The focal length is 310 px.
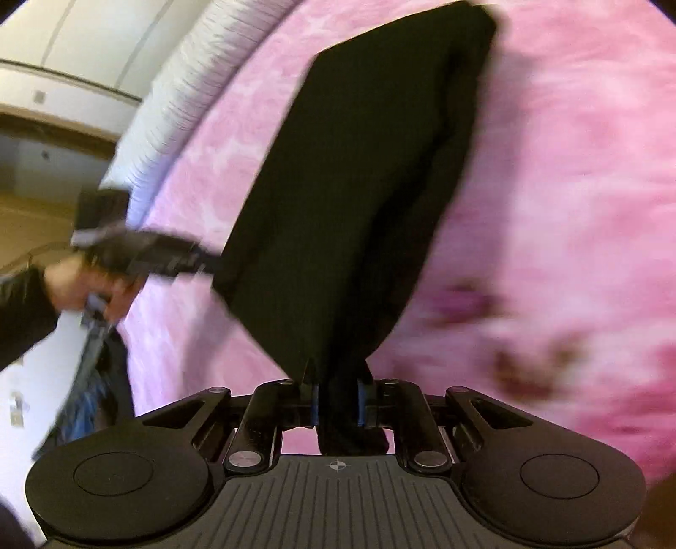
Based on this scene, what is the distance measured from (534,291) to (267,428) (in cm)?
17.7

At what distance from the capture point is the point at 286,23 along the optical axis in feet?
1.327

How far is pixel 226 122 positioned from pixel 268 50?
0.499ft

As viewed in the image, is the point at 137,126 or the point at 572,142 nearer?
the point at 572,142

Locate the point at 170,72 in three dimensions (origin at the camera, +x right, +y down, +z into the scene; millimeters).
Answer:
(-334, -463, 491)

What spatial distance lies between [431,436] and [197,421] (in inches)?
2.20

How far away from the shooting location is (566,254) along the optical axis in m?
0.154

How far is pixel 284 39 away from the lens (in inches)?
15.73

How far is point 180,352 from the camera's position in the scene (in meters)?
0.469

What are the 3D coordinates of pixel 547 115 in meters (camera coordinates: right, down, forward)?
(0.159, -0.125, 0.158)

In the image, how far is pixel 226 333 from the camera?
0.374 meters

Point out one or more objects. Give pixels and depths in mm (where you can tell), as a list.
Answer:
- white ribbed pillow [182, 89]: 495 mm
- black garment [359, 190]
- pink bedspread [571, 211]: 152 mm

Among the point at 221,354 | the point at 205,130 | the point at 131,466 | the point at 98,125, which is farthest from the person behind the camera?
the point at 98,125

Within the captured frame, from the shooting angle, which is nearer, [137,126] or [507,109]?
[507,109]

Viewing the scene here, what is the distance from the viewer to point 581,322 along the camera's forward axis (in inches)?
5.75

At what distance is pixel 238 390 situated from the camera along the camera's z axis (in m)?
0.344

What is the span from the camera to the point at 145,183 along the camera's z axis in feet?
2.013

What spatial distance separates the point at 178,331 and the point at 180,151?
1.302 feet
